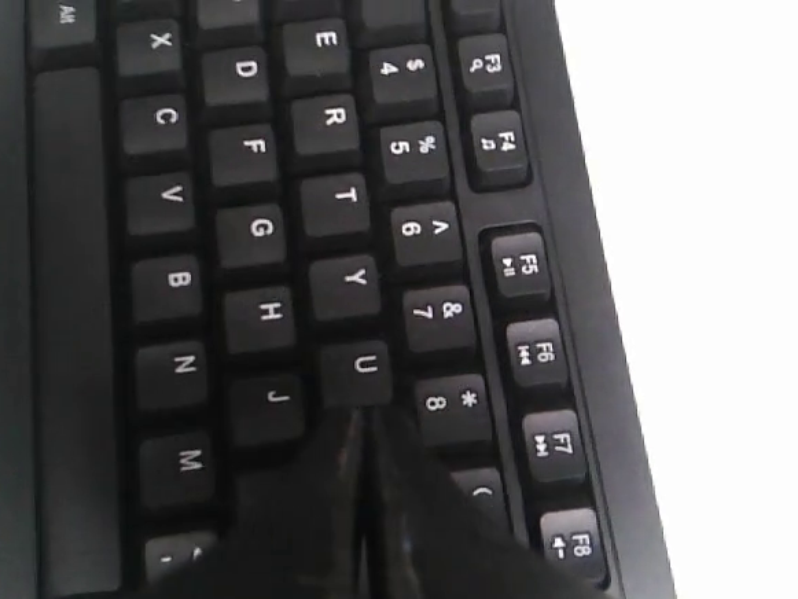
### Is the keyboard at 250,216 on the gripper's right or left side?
left

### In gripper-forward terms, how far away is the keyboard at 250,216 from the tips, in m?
0.045 metres

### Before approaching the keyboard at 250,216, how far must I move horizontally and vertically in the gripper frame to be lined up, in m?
0.024 metres to the left / 0.040 metres up

